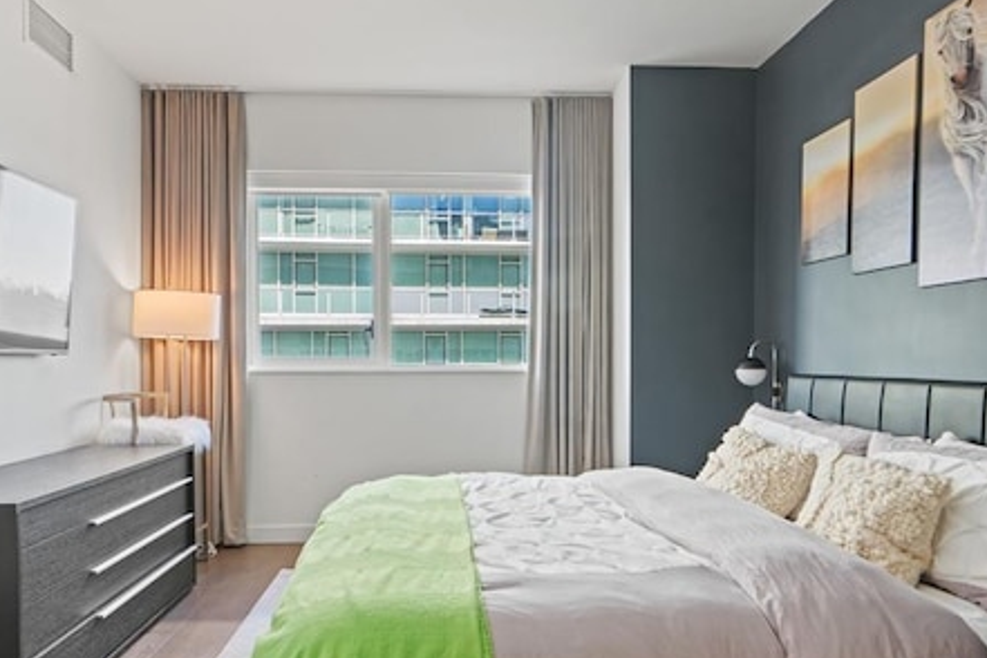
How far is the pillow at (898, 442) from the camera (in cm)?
255.2
